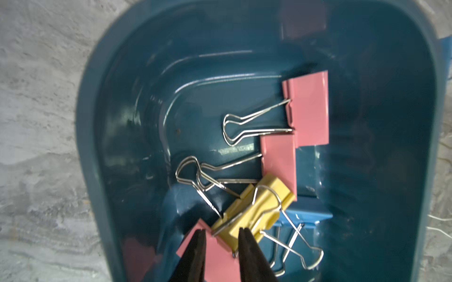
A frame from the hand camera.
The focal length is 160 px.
quick one: in the image, would the pink clip at (306, 88) go down or up to get to the yellow clip at (266, 203)?
down
To sit in the horizontal centre of the image, should the pink clip at (306, 88) move right or left?
left
